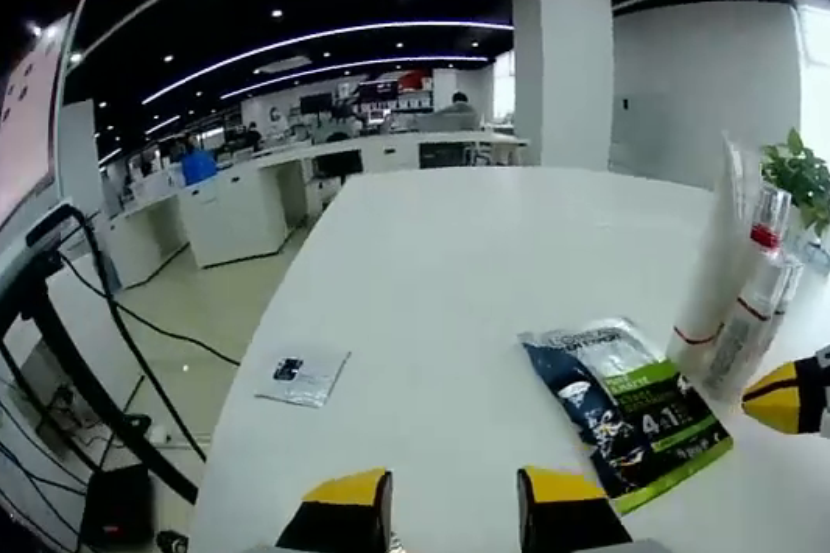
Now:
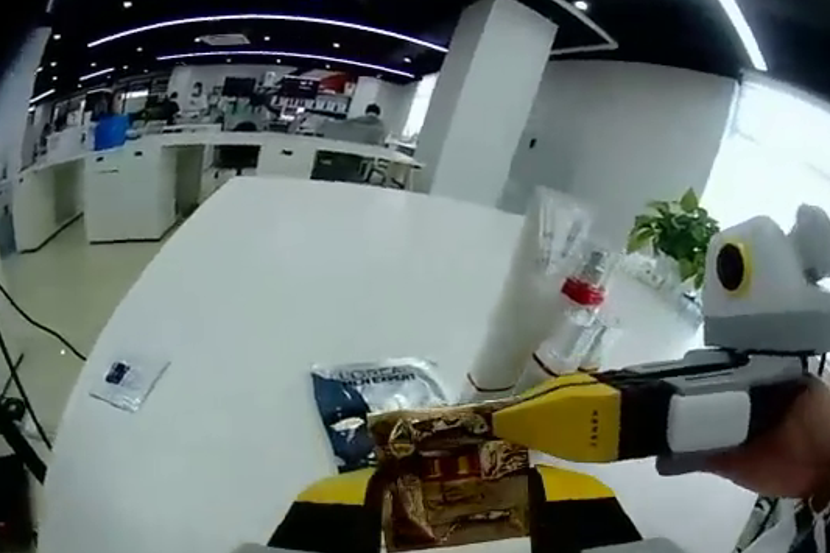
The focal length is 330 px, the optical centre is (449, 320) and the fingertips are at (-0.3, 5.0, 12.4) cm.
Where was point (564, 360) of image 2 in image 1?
[767, 301]
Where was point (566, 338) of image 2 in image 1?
[765, 280]
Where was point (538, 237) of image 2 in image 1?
[732, 181]
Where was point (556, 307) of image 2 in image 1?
[752, 251]
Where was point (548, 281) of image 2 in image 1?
[743, 225]
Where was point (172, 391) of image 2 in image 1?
[360, 381]
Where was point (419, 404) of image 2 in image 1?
[634, 363]
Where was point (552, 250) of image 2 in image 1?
[744, 193]
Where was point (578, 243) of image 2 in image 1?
[758, 186]
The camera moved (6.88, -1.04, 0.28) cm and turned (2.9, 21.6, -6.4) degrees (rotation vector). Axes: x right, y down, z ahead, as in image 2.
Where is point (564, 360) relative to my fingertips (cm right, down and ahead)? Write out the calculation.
In image 1: (767, 301)
Lens distortion: too large to triangulate
Estimated depth ≈ 20.3 cm
Right of the camera ≈ 7.4 cm
Down from the camera ≈ 2.6 cm
From the fingertips = (right, down, depth) - fingertips = (7.4, 2.6, 20.3) - (-0.3, 5.0, 12.4) = (7.7, -2.4, 7.9) cm
Is that point where the fingertips would close? no
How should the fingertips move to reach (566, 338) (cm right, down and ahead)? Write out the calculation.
In image 1: (765, 280)
Lens distortion: too large to triangulate
Estimated depth ≈ 20.6 cm
Right of the camera ≈ 7.6 cm
Down from the camera ≈ 1.2 cm
From the fingertips = (right, down, depth) - fingertips = (7.6, 1.2, 20.6) - (-0.3, 5.0, 12.4) = (7.9, -3.8, 8.2) cm
Is that point where the fingertips would close? no
